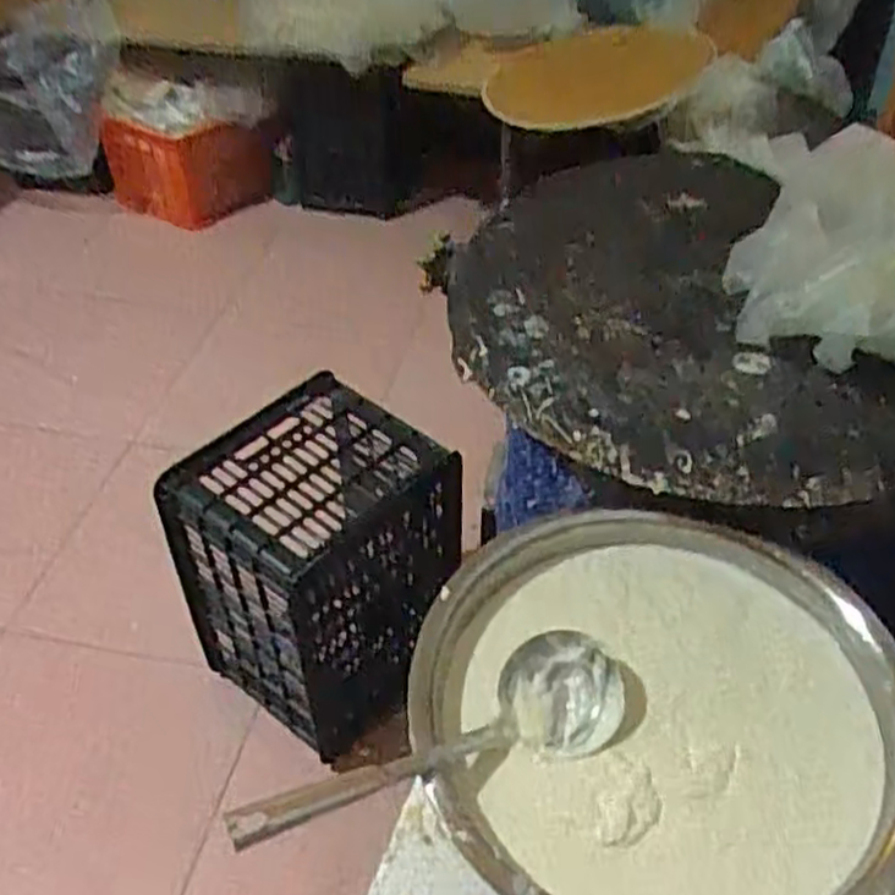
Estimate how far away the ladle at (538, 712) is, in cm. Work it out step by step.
Opposite edges: (224, 813), (627, 704)
Physical size ≈ 33.7 cm
Size in pixels = sqrt((627 - 224)^2 + (813 - 704)^2) = 417 px
Focal length ≈ 910 px
Depth = focal length * physical size / size in pixels = 910 * 33.7 / 417 = 73.5 cm
